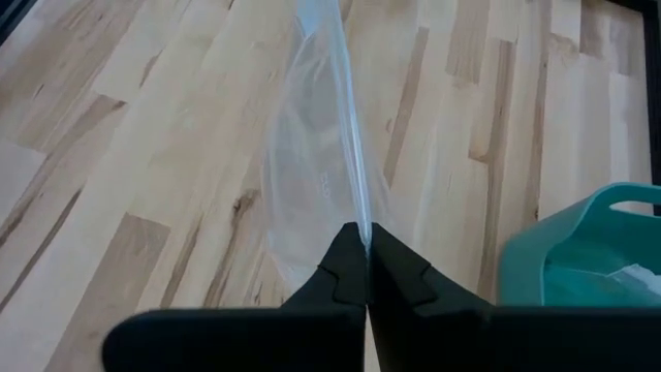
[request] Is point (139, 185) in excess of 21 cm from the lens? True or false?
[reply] true
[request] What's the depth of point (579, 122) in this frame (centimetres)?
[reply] 40.7
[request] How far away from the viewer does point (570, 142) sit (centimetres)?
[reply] 39.6
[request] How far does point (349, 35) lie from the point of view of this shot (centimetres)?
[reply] 39.8
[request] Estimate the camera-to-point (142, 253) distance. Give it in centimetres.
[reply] 29.4
